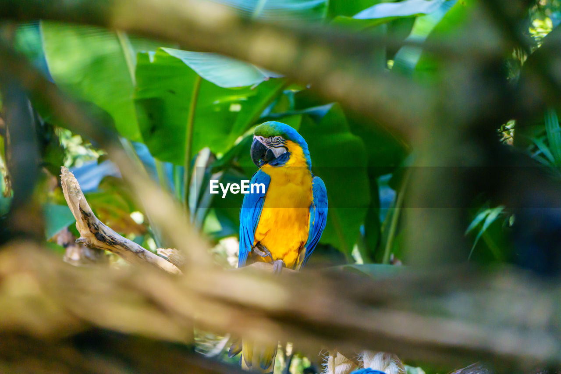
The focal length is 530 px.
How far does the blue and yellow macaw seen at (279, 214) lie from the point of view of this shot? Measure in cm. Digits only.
147.8

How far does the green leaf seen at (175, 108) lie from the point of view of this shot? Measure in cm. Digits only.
223.9

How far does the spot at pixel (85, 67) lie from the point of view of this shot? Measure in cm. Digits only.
235.0

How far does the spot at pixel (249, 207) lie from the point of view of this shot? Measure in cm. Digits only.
147.6

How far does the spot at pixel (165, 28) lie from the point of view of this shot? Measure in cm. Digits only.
65.0

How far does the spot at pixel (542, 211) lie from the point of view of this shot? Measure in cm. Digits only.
60.8

